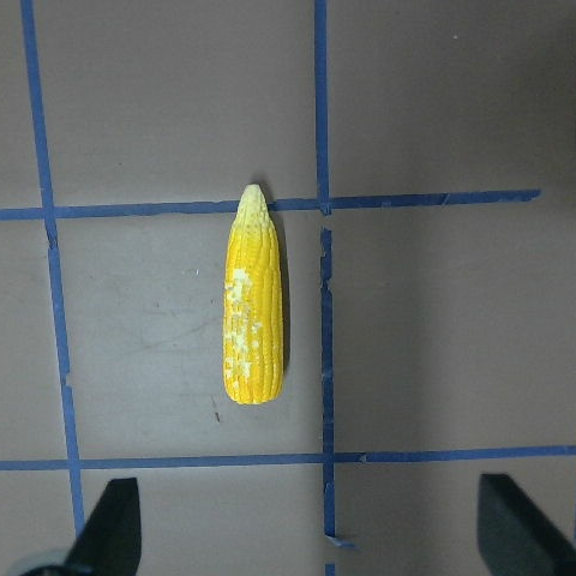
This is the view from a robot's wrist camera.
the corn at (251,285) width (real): 46 mm
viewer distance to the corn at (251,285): 448 mm
